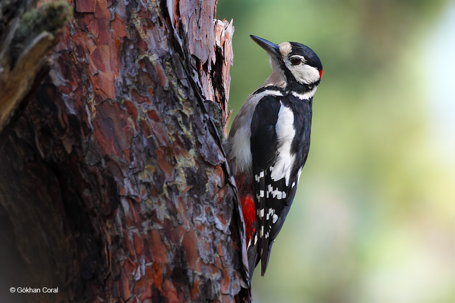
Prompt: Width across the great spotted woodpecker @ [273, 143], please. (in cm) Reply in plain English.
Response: About 6.8 cm.

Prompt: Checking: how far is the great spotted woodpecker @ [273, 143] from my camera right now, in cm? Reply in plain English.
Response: Estimated at 49.8 cm.

